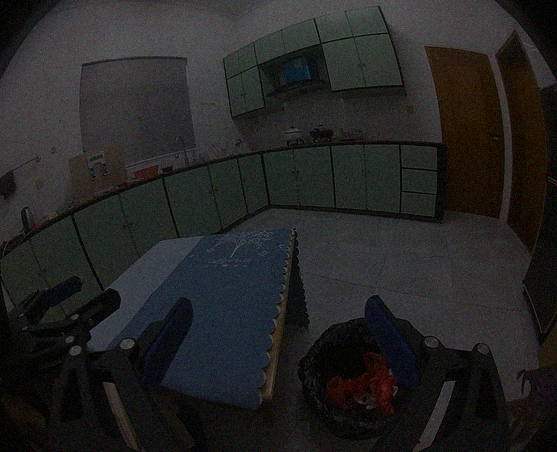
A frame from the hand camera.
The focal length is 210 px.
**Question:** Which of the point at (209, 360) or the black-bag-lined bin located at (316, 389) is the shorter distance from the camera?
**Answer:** point at (209, 360)

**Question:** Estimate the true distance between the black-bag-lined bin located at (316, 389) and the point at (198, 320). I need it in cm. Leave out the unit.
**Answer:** 30.2

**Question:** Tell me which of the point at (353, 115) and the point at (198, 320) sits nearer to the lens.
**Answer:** point at (198, 320)

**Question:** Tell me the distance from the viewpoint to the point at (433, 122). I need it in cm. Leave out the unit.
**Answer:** 171.3

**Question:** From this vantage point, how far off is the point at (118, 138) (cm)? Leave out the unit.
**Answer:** 159.8

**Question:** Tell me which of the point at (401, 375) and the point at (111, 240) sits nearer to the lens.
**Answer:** point at (401, 375)

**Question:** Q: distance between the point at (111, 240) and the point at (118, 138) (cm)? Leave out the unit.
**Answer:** 114.8

